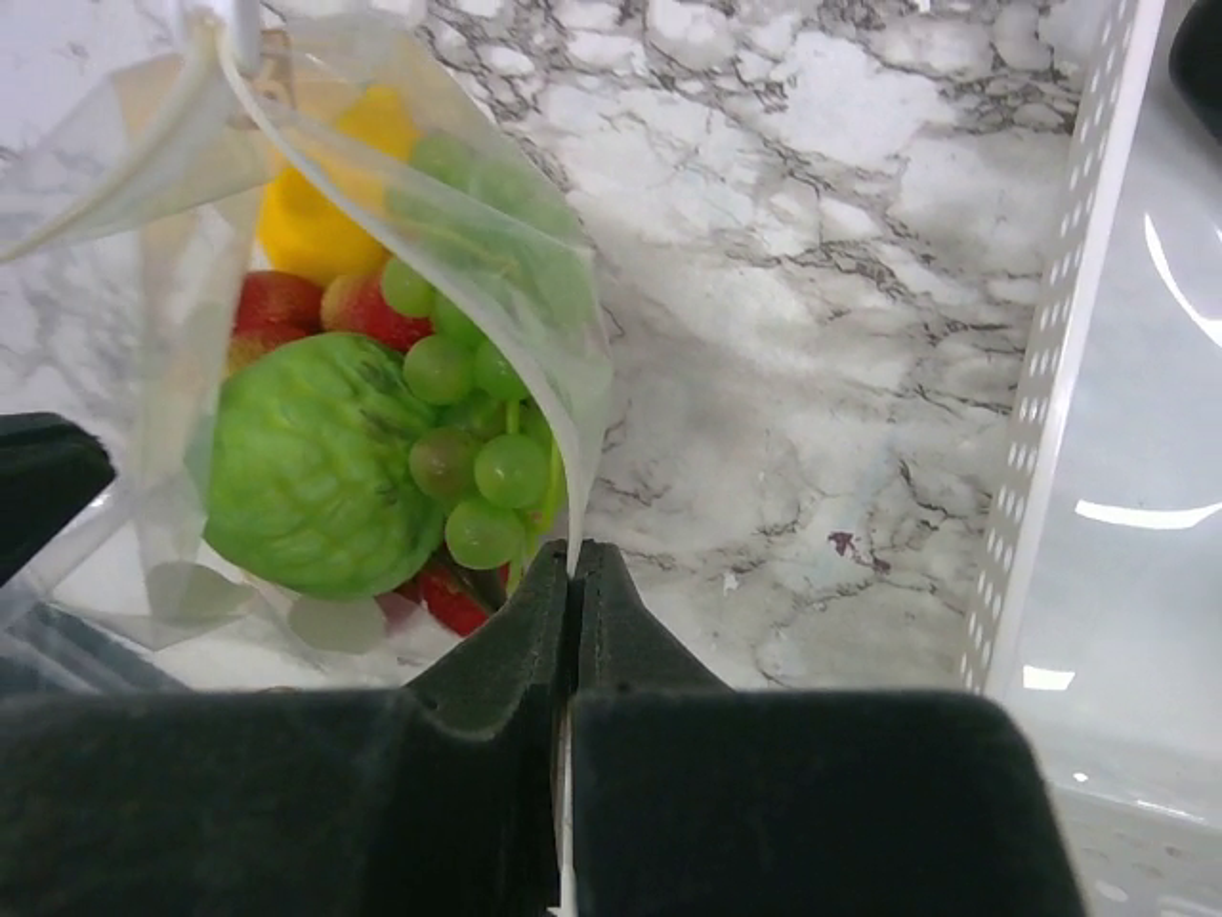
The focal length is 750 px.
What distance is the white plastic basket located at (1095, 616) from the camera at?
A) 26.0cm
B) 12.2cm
A)

